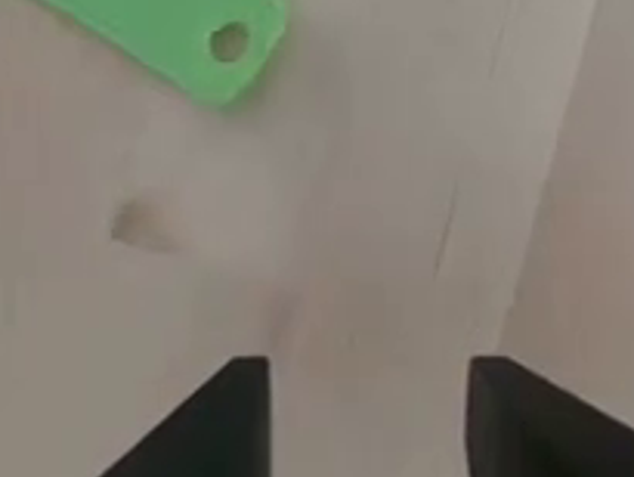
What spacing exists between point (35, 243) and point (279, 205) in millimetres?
61

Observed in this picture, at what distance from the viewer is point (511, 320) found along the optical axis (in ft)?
0.739

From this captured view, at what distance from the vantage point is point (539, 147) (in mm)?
223

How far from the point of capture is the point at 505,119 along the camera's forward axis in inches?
8.82

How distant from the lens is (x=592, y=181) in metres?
0.221

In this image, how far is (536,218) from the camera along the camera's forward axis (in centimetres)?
22.4

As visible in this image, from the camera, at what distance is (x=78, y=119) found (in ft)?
0.786

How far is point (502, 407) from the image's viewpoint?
3.79 inches

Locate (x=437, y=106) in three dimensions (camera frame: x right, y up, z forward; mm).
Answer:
(27, 29, 226)

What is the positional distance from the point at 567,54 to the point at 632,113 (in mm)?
19

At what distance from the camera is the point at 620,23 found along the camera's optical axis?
0.219 meters

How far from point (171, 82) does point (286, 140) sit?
29mm

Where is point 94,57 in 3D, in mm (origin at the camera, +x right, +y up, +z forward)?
(-53, 43, 239)

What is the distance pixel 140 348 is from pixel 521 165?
0.098m

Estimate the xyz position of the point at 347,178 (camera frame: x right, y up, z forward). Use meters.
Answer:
(0.007, 0.014, 0.230)

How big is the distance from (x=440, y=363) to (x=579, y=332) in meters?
0.031

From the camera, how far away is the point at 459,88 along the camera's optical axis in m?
0.225
